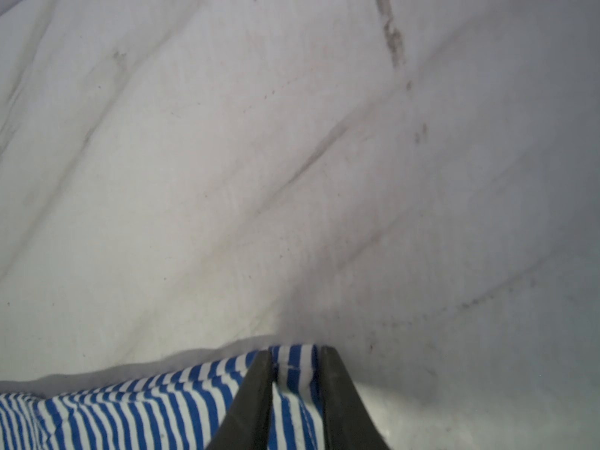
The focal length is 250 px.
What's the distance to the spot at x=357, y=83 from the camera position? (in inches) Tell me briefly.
Around 3.4 inches.
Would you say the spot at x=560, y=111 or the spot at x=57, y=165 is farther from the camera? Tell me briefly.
The spot at x=57, y=165 is the farther one.
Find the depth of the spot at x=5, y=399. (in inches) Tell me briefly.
I'd say 6.2 inches.
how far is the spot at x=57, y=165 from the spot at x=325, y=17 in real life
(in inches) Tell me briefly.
~6.0 inches
